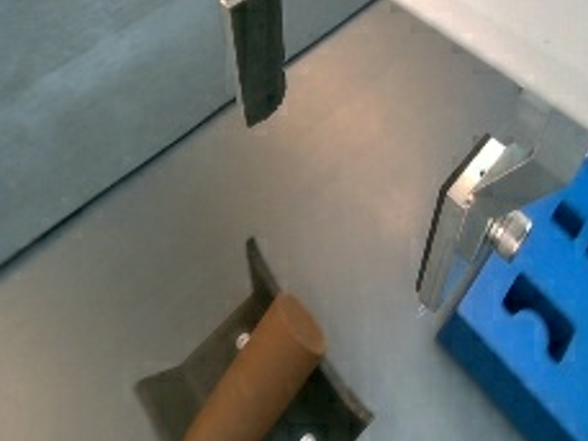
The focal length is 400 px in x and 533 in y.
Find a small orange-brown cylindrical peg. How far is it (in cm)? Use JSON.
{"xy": [286, 347], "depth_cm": 23.1}
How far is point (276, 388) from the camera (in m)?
0.237
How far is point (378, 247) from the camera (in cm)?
36.4
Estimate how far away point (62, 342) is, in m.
0.312
